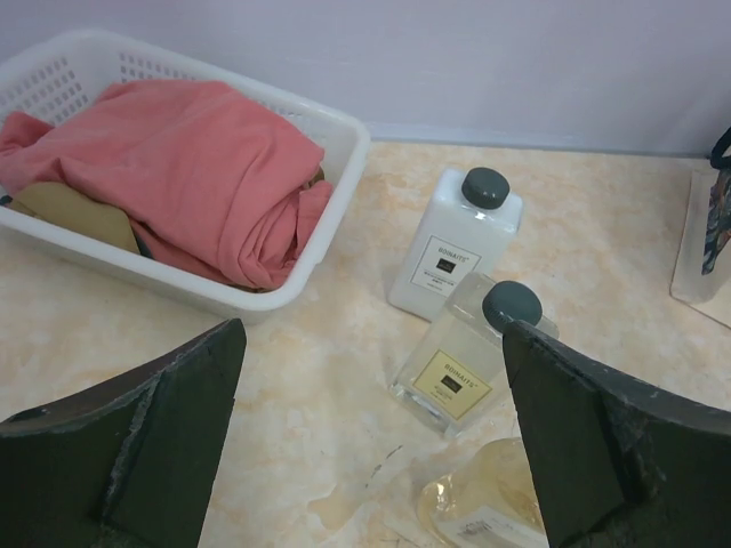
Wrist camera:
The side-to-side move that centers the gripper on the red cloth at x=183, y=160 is 168 millimetres left.
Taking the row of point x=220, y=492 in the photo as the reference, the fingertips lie above it.
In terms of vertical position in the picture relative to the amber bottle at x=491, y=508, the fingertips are further up.
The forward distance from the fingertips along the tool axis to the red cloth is 244 millimetres.
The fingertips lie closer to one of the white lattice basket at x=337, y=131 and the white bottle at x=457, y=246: the white bottle.
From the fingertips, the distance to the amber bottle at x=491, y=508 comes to 169 millimetres.
